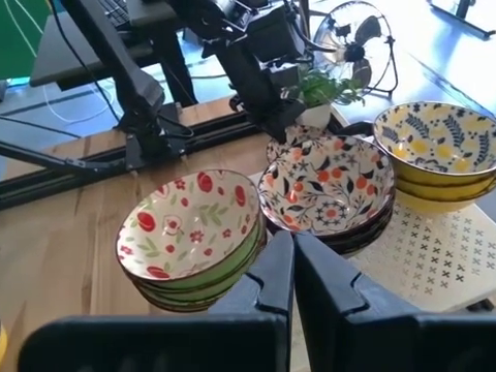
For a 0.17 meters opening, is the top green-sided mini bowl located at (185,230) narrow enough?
yes

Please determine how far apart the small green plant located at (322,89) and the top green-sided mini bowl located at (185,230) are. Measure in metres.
0.428 meters

